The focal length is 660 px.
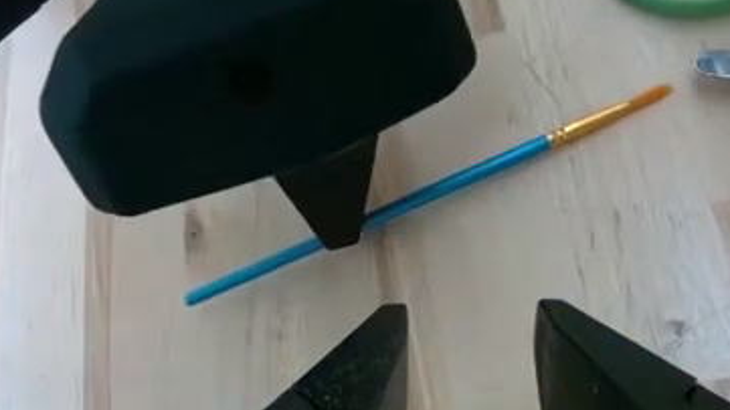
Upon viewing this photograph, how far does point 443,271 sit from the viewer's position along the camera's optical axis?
0.682 ft

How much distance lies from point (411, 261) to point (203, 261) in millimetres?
79

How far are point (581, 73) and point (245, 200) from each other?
0.126 meters

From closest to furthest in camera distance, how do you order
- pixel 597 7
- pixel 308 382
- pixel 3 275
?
pixel 308 382 → pixel 597 7 → pixel 3 275

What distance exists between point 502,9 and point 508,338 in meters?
0.117

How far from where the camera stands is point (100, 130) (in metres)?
0.092

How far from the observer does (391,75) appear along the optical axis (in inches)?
3.70

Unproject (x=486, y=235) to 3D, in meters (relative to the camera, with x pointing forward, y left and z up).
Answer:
(0.207, -0.039, -0.010)

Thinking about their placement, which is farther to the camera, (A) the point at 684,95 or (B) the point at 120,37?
(A) the point at 684,95

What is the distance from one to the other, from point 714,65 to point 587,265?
0.239 ft

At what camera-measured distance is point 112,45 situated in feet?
0.294

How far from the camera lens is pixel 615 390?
0.071m

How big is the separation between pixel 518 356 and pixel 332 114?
12.2 centimetres

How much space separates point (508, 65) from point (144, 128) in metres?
0.158

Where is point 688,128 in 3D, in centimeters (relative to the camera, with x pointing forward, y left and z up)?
(19.5, -10.0, 2.4)

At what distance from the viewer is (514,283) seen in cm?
19.9

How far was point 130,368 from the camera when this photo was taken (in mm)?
237

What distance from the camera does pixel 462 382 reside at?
195 mm

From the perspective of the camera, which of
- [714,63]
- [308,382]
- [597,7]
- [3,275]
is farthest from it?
[3,275]

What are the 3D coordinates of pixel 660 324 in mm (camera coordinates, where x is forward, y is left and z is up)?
(180, -84, -34)

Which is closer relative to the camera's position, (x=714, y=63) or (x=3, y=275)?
(x=714, y=63)

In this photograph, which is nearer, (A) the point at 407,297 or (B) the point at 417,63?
(B) the point at 417,63

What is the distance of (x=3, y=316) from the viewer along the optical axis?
0.265 m
